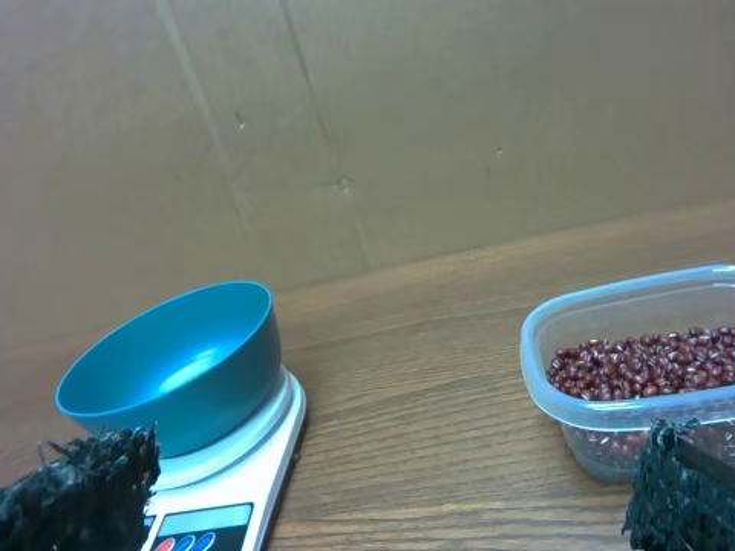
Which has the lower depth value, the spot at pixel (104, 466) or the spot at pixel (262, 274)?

the spot at pixel (104, 466)

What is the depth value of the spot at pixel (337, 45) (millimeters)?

about 551 mm

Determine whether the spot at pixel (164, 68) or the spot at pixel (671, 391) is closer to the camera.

the spot at pixel (671, 391)

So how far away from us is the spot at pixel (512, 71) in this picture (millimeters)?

about 526 mm

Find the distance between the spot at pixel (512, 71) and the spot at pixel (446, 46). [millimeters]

about 76 mm

